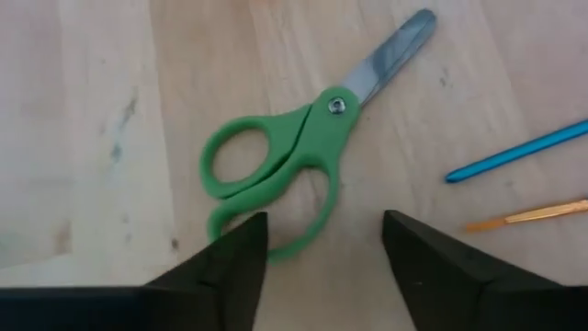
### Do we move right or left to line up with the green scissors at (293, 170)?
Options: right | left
left

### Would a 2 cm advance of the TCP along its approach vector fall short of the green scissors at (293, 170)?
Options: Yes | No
No

